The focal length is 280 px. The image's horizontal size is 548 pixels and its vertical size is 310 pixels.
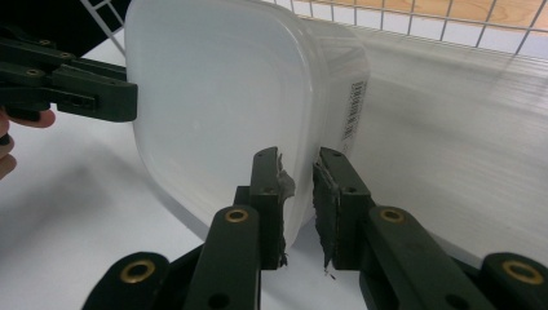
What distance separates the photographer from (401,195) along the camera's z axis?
0.515ft

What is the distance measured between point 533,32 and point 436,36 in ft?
0.200

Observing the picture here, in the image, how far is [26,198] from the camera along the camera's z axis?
0.835 feet

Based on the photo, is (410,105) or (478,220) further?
(410,105)

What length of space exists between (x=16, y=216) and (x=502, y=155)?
368 millimetres

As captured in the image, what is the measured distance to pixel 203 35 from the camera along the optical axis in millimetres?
116

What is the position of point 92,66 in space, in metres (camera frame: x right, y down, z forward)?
(-0.108, -0.053, 0.167)

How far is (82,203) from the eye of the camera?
0.772 feet

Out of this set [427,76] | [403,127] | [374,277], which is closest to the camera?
[374,277]

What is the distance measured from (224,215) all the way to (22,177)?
31.0 cm

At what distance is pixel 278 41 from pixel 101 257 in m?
0.200

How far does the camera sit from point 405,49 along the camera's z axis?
0.227 metres

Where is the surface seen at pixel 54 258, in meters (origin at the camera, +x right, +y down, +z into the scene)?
(-0.164, 0.078, 0.209)

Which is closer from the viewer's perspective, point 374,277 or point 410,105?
point 374,277

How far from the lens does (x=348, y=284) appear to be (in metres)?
0.153

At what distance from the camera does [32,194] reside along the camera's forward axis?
0.256m

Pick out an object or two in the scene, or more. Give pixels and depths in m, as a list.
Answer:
- container (213, 97): 0.128 m

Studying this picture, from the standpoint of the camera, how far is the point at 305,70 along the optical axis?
8.9cm
